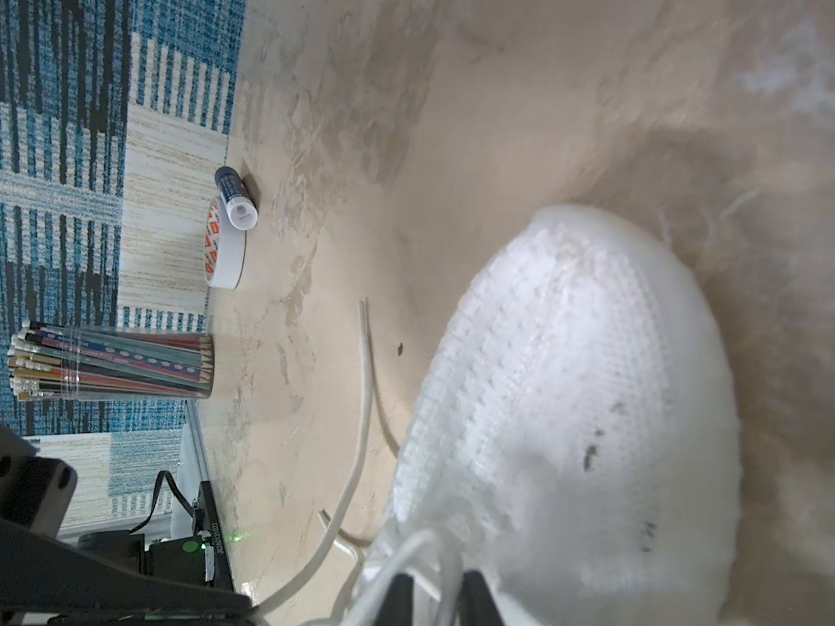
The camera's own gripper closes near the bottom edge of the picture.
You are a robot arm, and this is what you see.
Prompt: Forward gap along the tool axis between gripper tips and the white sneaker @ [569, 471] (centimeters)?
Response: Close to 1.1 cm.

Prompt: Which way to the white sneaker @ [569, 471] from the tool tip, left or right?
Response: Looks like right.

